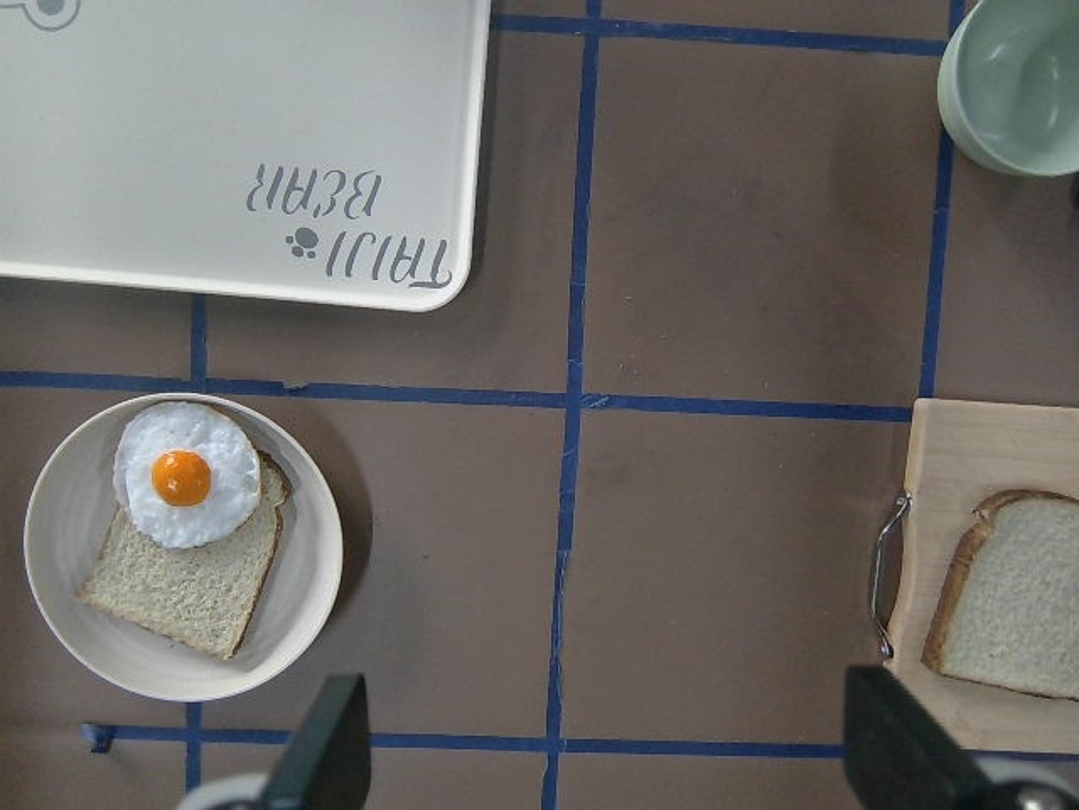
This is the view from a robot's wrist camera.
Roughly where is the bread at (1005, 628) relative to the camera, in inches? Use x right, y down, z forward for the axes and give x, y, z.

12.1, 5.8, 20.4

Identify the dark brown crust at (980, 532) and give its position relative to the camera as x, y, z in inches, using the axes x right, y down, z forward.

11.2, 3.3, 20.1

camera frame is x right, y down, z forward. where is the orange yolk, in inches?

-8.6, 1.6, 18.7

